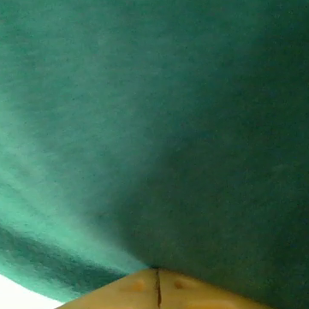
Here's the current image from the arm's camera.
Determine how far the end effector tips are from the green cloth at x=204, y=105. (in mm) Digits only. 52
